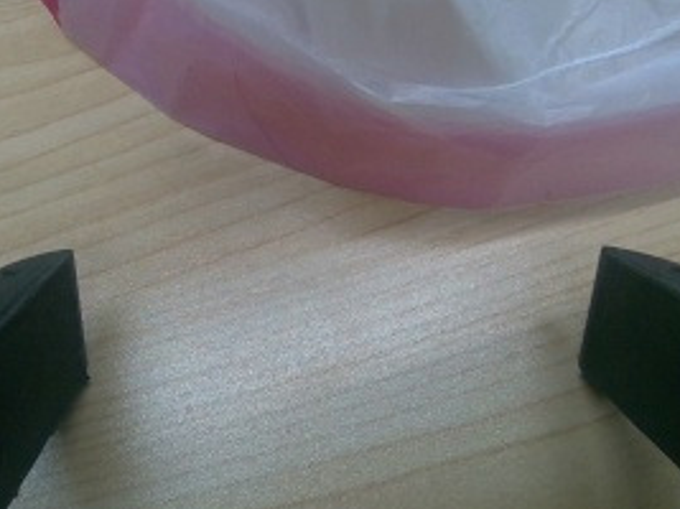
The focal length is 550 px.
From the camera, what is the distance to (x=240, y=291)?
0.11m

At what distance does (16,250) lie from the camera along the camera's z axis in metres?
0.11

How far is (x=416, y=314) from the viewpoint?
0.11 meters

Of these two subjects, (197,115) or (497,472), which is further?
(197,115)

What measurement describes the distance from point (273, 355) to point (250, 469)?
20mm

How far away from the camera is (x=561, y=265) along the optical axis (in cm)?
11.9

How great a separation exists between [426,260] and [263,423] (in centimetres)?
4.6

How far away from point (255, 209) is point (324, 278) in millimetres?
21

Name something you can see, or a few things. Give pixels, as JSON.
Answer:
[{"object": "pink-and-clear plastic bag", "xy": [444, 77]}]

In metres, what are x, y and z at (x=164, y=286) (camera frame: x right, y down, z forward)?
(-0.035, 0.006, 0.107)

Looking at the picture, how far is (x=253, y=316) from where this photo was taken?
106 millimetres

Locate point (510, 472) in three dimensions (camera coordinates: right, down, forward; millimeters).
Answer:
(29, 38, 100)

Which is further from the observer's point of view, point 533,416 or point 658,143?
point 658,143

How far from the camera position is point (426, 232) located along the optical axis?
0.387 feet

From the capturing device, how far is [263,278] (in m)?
0.11

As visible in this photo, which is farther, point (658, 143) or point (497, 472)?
point (658, 143)

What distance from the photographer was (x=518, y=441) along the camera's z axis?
0.10m

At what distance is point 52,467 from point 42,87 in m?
0.09
